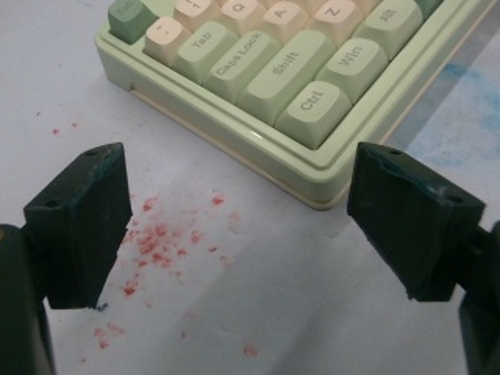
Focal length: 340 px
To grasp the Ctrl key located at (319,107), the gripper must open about 0.9 inches.
